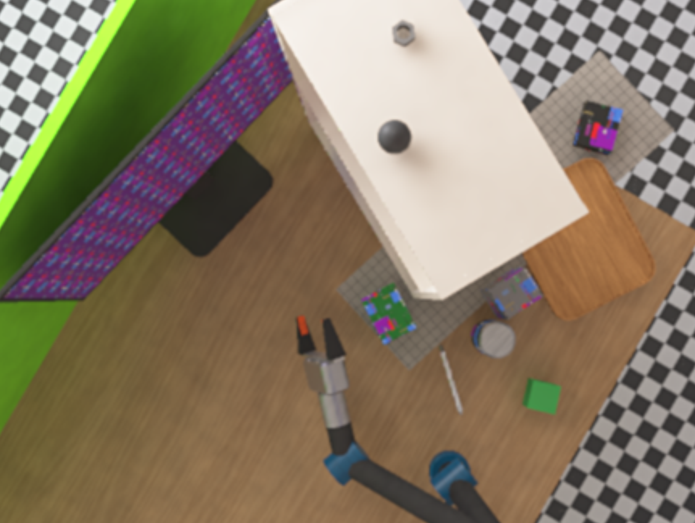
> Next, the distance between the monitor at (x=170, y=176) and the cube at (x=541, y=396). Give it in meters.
Approx. 0.78 meters
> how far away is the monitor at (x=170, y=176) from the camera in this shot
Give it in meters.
Approx. 1.36 meters
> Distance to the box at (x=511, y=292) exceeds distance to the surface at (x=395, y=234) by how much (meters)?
Approx. 0.20 meters
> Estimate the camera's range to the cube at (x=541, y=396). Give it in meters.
Approx. 1.58 meters
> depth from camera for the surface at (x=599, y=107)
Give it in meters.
Approx. 1.62 meters
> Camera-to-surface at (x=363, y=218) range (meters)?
Approx. 1.65 meters
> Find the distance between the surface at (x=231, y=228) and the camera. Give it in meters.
Approx. 1.65 meters
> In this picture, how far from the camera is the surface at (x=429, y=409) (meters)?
Approx. 1.63 meters
